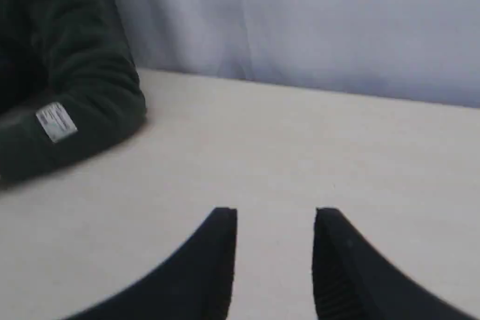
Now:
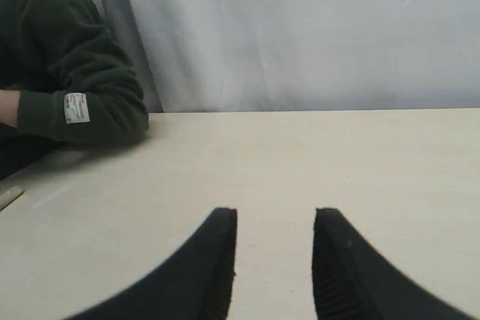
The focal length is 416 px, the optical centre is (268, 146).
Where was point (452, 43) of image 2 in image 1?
[455, 36]
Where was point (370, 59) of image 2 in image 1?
[365, 40]
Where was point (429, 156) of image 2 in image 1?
[418, 166]
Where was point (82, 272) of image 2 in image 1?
[51, 279]
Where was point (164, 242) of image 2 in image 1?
[138, 250]
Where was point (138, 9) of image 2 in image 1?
out of view
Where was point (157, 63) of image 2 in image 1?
[128, 13]
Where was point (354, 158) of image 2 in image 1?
[340, 159]
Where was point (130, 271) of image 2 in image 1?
[103, 284]
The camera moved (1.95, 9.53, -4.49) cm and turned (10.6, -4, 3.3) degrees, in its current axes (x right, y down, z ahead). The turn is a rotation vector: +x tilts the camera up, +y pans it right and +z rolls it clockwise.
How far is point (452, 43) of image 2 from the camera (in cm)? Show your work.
Same point in image 1: (455, 36)
Lens distortion: small
With the camera's turn undone = (455, 36) rotated by (-10.6, 4, -3.3) degrees = (480, 102)
Shift in y = 102 - 43 = 59 px
Pixels from centre = 102 - 146 = -44 px
Depth = (focal length * move down - pixels from centre * move ahead) / shift = (416 * 9.53 - (-44) * (-4.49)) / 59 = (3964.48 - 197.56) / 59 = 3766.92 / 59 = 63.8 cm
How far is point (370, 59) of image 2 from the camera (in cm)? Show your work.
Same point in image 1: (365, 40)
Lens distortion: small
With the camera's turn undone = (365, 40) rotated by (-10.6, 4, -3.3) degrees = (389, 112)
Shift in y = 112 - 59 = 53 px
Pixels from centre = 112 - 146 = -34 px
Depth = (focal length * move down - pixels from centre * move ahead) / shift = (416 * 9.53 - (-34) * (-4.49)) / 53 = (3964.48 - 152.66) / 53 = 3811.82 / 53 = 71.9 cm
